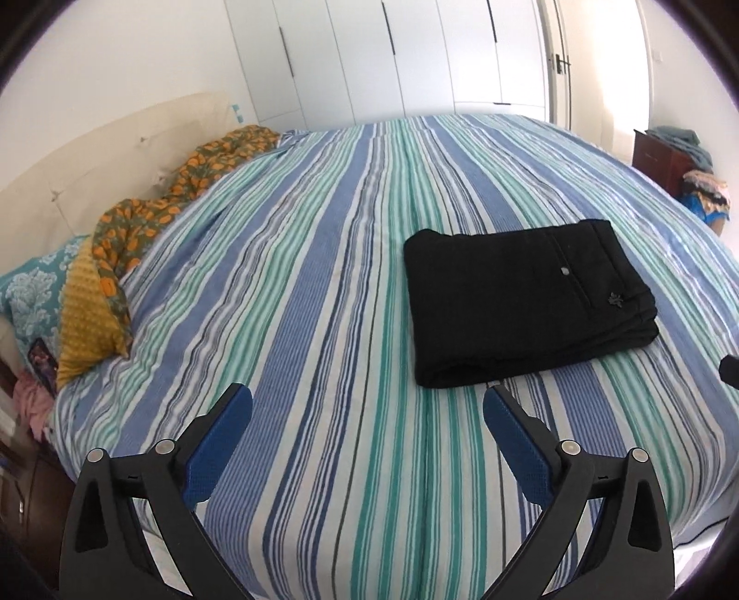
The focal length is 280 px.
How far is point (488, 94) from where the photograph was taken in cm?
157.3

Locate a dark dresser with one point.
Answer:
(661, 157)

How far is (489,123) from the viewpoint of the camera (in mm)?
1022

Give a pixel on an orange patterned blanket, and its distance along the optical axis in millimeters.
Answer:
(153, 217), 570 millimeters

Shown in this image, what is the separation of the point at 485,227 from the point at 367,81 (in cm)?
193.8

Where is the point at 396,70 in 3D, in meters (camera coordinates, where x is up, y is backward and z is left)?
(1.709, -1.547, -0.210)

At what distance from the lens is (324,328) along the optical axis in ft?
1.129

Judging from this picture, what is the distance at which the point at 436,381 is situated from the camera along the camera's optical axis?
25.8cm

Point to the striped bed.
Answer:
(324,323)

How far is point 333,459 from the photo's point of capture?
221 millimetres

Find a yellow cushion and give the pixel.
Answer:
(88, 314)

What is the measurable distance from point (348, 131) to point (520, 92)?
151.7 cm

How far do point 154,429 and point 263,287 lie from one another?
0.885 feet

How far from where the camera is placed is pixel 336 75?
158.8 centimetres

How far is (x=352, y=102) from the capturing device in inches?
68.43

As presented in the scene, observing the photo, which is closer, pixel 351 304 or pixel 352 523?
pixel 352 523

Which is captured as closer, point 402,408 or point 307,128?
point 402,408

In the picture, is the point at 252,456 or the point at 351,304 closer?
the point at 252,456

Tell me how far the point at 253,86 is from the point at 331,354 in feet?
7.743

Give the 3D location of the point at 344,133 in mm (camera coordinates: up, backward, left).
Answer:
(856, -1229, 114)

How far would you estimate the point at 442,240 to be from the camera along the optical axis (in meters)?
0.386

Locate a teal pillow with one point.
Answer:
(33, 291)

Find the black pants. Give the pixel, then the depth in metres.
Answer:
(527, 305), 0.262 metres
